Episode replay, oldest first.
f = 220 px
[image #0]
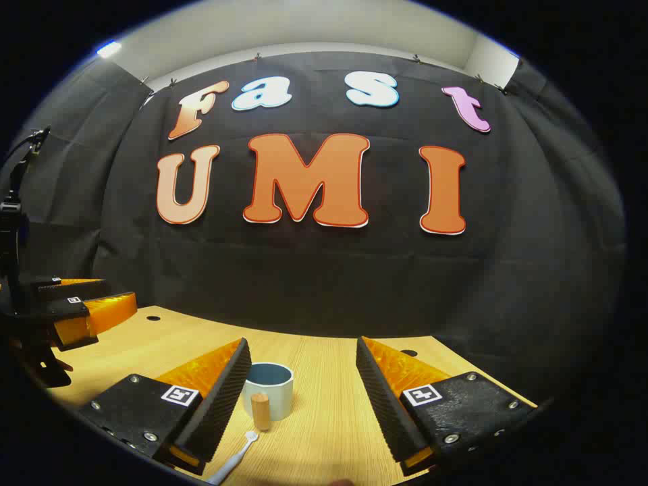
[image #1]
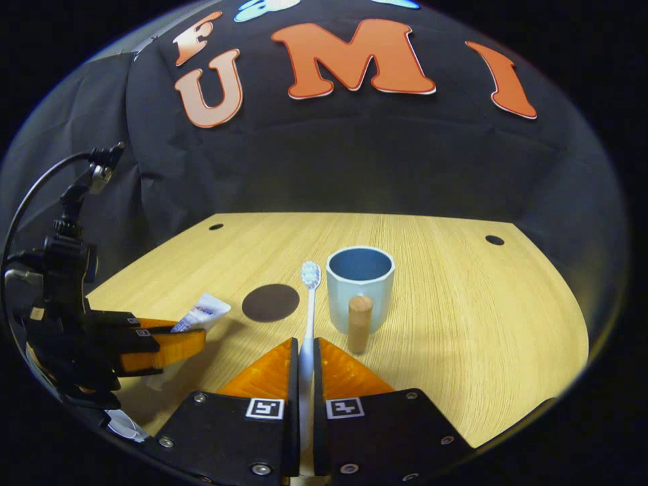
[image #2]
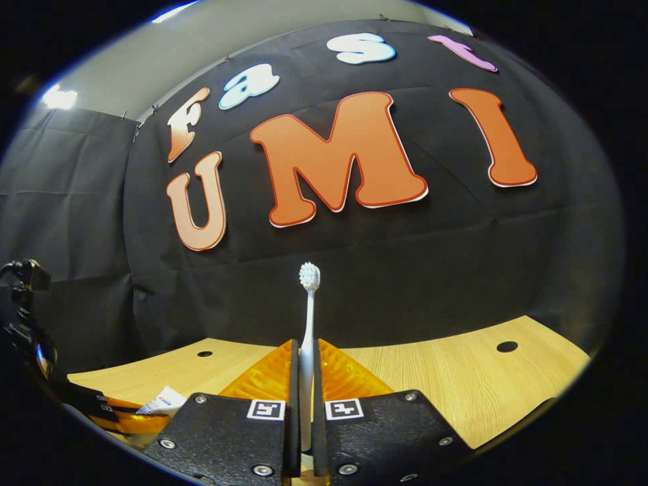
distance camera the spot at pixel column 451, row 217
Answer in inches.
approx. 15.1 in
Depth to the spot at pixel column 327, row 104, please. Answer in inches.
approx. 16.1 in
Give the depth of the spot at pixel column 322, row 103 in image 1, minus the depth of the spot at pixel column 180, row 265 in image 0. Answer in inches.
-8.1 in
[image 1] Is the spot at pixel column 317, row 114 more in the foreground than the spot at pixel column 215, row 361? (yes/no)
no
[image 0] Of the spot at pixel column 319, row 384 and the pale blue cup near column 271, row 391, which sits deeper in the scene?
the spot at pixel column 319, row 384
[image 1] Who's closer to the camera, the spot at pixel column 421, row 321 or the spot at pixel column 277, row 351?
the spot at pixel column 277, row 351
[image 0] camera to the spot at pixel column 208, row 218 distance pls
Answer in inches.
approx. 24.4 in
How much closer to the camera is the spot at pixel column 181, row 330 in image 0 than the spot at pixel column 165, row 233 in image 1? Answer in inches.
10.0 in
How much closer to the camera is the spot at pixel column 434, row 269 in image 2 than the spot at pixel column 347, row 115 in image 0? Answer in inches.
6.0 in
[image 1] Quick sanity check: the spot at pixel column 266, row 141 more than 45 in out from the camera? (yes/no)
no
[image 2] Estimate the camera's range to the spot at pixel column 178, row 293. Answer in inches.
approx. 25.9 in
